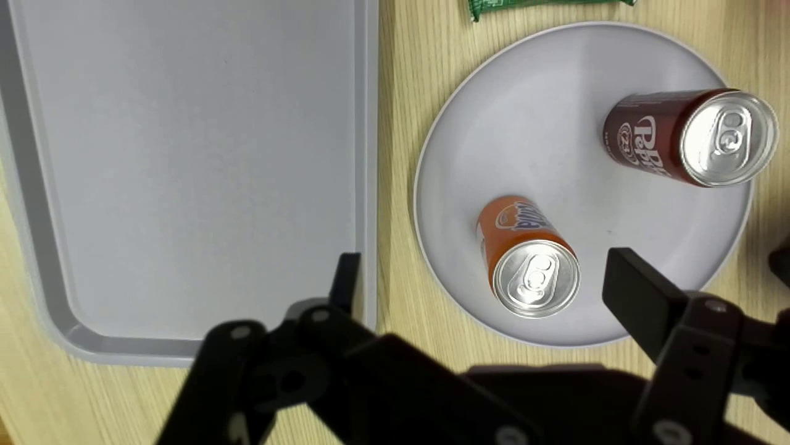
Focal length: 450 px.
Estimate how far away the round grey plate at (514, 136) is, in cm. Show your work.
Real size ≈ 26.5 cm
Edges: (537, 34), (618, 338)
Size in pixels = √((618 − 537)² + (338 − 34)²) = 315 px
Distance = focal length × real size / size in pixels = 450 × 26.5 / 315 = 37.9 cm
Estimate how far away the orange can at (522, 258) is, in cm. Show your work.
Real size ≈ 5.4 cm
Edges: (491, 285), (556, 231)
Size in pixels = √((556 − 491)² + (285 − 231)²) = 85 px
Distance = focal length × real size / size in pixels = 450 × 5.4 / 85 = 28.6 cm
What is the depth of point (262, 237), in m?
0.392
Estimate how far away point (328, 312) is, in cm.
11.3
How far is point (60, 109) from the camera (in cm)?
36.7
